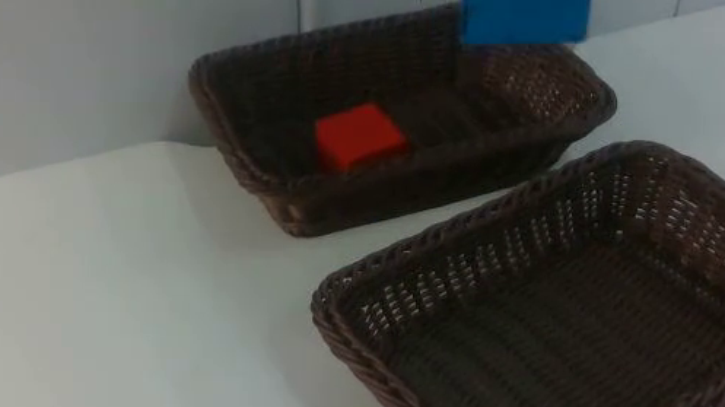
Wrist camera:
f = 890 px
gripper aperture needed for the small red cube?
0.06 m.
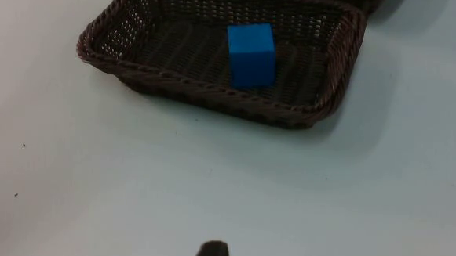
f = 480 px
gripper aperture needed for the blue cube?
0.05 m.
